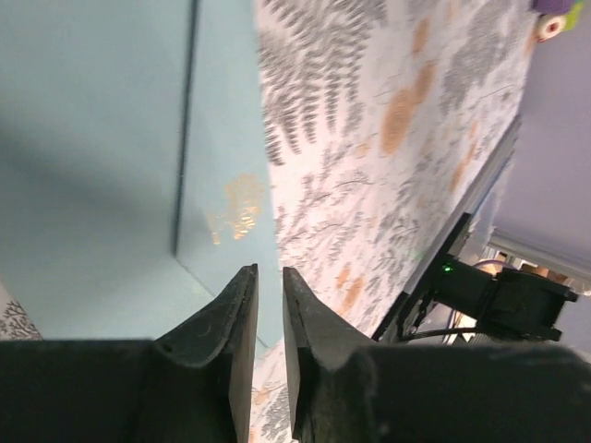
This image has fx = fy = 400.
Comparing the surface at (172, 194) with the surface at (321, 226), the nearer to the camera is the surface at (172, 194).
Given the surface at (44, 57) and the surface at (78, 310), the farther one from the lens is the surface at (78, 310).
In this image, the depth of the surface at (570, 158) is roughly 0.66 m.
Along the camera's viewing axis, the surface at (195, 331) is 0.08 m out.
From the lens, the surface at (288, 221) is about 0.22 m away.
Straight-line distance, the surface at (288, 221) to the surface at (321, 226): 0.04 m.
